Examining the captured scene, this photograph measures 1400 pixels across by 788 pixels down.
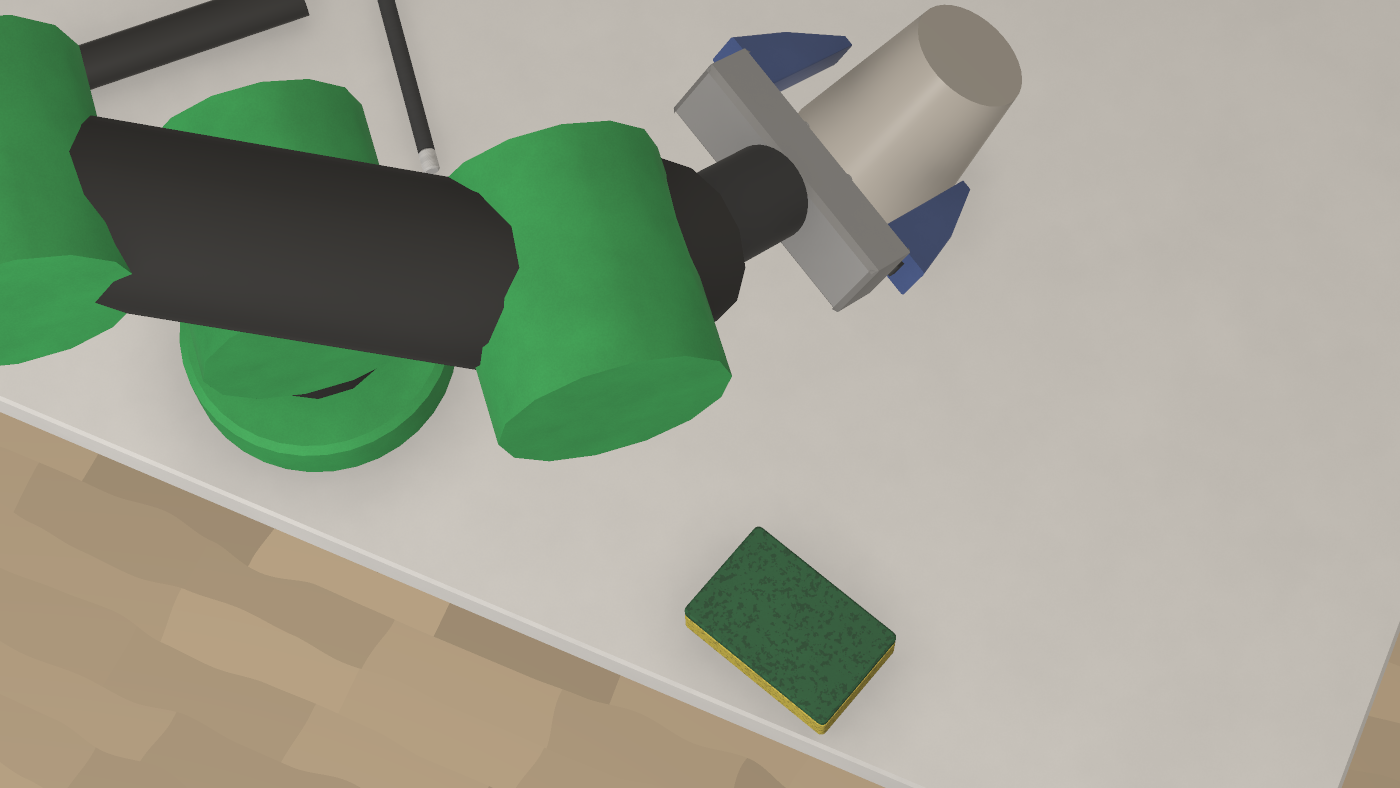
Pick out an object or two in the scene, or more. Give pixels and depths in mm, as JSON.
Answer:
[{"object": "cup", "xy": [918, 108], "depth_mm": 1512}]

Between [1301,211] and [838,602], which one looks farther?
[1301,211]

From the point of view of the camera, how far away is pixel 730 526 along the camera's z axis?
156.0 centimetres

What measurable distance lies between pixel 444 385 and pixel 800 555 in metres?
0.21

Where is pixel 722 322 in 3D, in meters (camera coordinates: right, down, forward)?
(0.012, -0.038, 1.598)

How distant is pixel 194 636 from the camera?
246.3 cm

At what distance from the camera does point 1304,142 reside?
5.341 feet

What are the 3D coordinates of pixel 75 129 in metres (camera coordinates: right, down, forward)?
(-0.271, -0.115, 1.302)

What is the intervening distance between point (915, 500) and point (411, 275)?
0.36 meters

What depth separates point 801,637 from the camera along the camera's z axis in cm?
151.0

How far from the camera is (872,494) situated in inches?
61.59

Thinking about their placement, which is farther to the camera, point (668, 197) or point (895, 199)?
point (895, 199)

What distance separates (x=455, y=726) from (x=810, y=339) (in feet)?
3.05

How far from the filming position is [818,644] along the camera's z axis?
59.41 inches

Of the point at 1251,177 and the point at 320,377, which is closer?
the point at 320,377

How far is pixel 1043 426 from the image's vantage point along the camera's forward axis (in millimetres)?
1576

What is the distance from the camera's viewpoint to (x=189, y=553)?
2.49 meters

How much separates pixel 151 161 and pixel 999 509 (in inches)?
19.62
